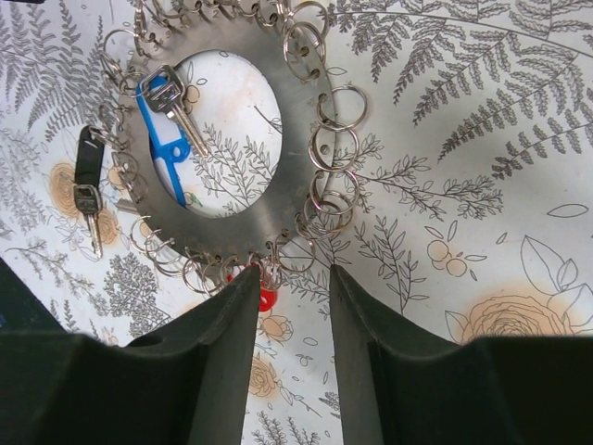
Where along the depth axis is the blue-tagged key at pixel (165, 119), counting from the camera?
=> about 20.8 cm
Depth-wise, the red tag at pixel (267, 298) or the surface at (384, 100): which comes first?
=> the surface at (384, 100)
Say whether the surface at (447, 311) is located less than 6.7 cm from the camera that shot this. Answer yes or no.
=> no
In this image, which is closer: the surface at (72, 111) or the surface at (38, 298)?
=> the surface at (72, 111)
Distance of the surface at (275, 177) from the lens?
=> about 18.5 cm
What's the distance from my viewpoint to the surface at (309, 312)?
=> about 19.5 cm
